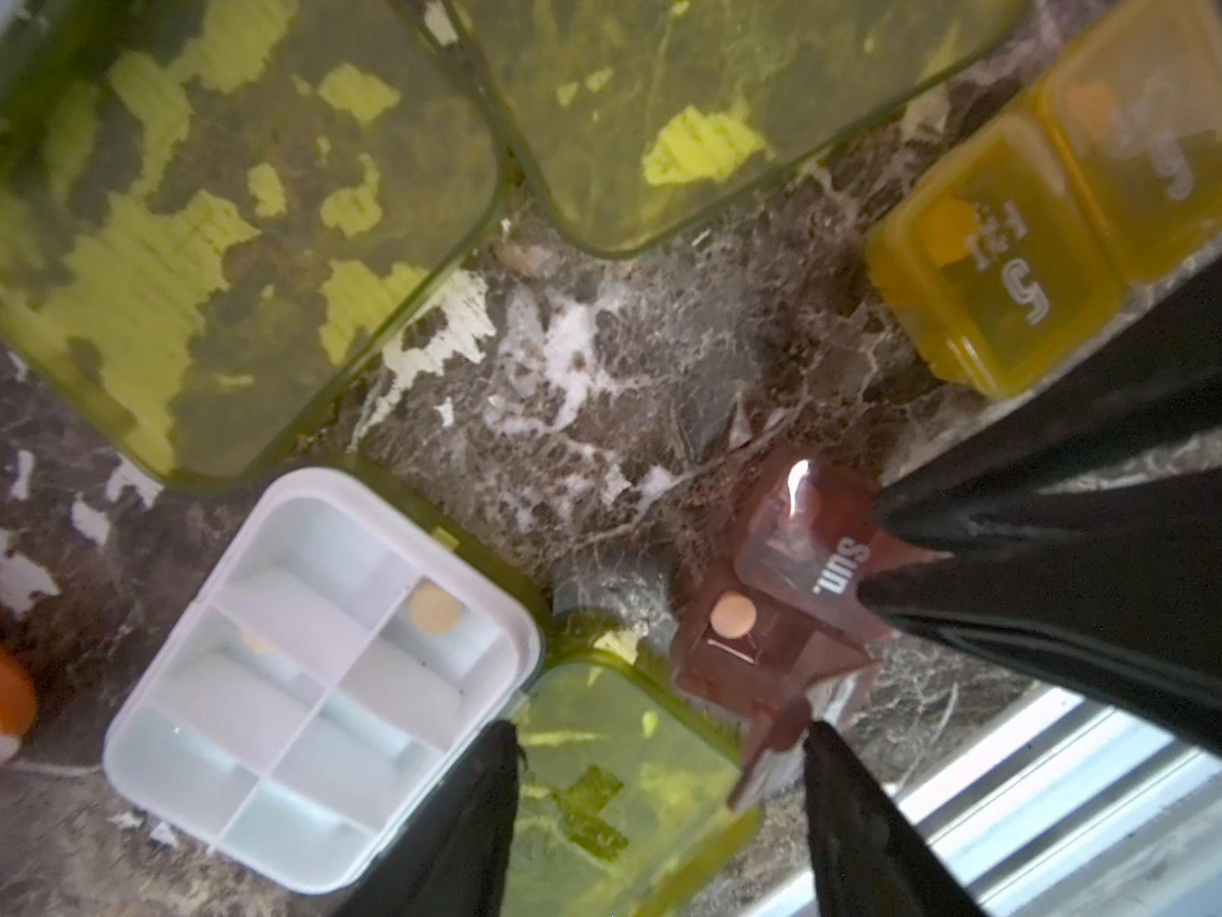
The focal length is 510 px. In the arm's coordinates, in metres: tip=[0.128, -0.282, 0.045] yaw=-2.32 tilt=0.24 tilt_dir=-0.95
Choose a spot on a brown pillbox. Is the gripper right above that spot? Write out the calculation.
Brown pillbox: pixel (736, 634)
Going straight down, the gripper lands at: (652, 630)
Error right in the image ~ 0.017 m
Error up in the image ~ 0.011 m
Image right, in the arm's axes = (cos(yaw), sin(yaw)) = (cos(-2.32), sin(-2.32)) = (-0.681, -0.732)
Image up, in the arm's axes = (-sin(yaw), cos(yaw)) = (0.732, -0.681)
Move = error right * image right + error up * image up = 0.017 * (-0.681, -0.732) + 0.011 * (0.732, -0.681) = (-0.004, -0.020) m
Goal = tip + move = (0.128, -0.282) + (-0.004, -0.020) = (0.124, -0.302) m
Length of the move = sqrt((-0.004)**2 + (-0.020)**2) = 0.02040 m
Lined up (within 0.02 m)? 0.02040 >= 0.02, so no
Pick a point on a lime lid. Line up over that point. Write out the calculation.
Lime lid: pixel (626, 801)
Going straight down, the gripper lands at: (652, 630)
Error right in the image ~ -0.007 m
Error up in the image ~ -0.049 m
Image right, in the arm's axes = (cos(yaw), sin(yaw)) = (cos(-2.32), sin(-2.32)) = (-0.681, -0.732)
Image up, in the arm's axes = (-sin(yaw), cos(yaw)) = (0.732, -0.681)
Move = error right * image right + error up * image up = -0.007 * (-0.681, -0.732) + (-0.049) * (0.732, -0.681) = (-0.031, 0.038) m
Goal = tip + move = (0.128, -0.282) + (-0.031, 0.038) = (0.097, -0.244) m
Length of the move = sqrt((-0.031)**2 + 0.038**2) = 0.049 m
Lined up before the move (within 0.02 m)? 0.049 >= 0.02, so no
